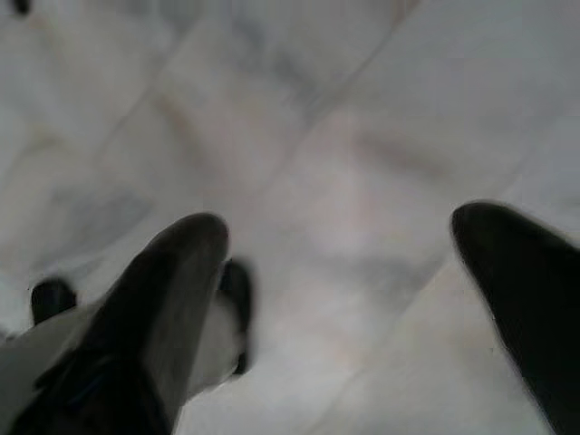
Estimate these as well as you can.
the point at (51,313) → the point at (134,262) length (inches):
26.2
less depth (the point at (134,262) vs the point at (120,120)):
point at (134,262)
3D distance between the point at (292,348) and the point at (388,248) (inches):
9.5
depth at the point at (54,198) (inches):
25.2
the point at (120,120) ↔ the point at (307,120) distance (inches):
13.2
